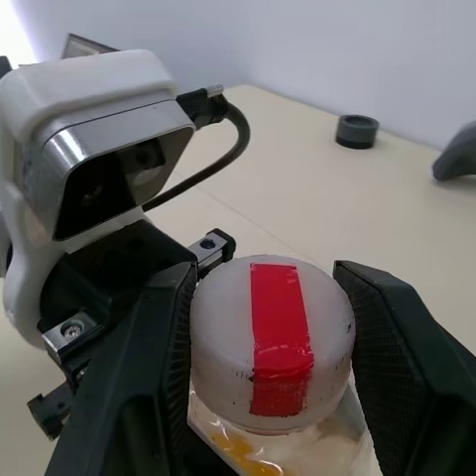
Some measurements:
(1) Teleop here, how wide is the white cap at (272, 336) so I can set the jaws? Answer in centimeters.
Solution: 3.3 centimeters
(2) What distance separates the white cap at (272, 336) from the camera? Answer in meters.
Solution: 0.079 meters
